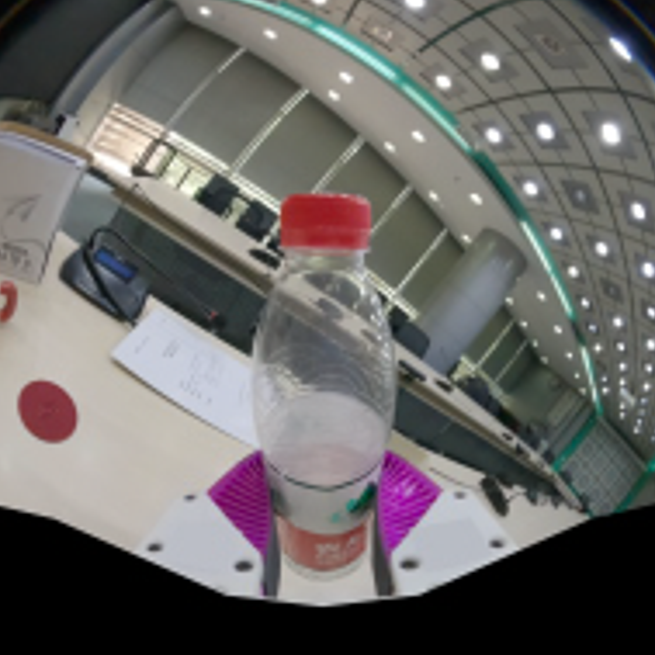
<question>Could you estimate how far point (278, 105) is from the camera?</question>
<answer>Approximately 379.2 cm</answer>
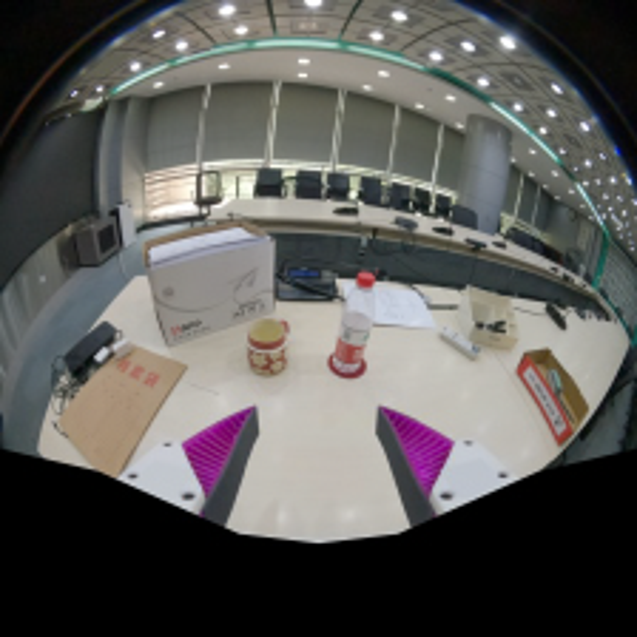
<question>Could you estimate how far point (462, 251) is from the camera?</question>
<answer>Approximately 192.7 cm</answer>
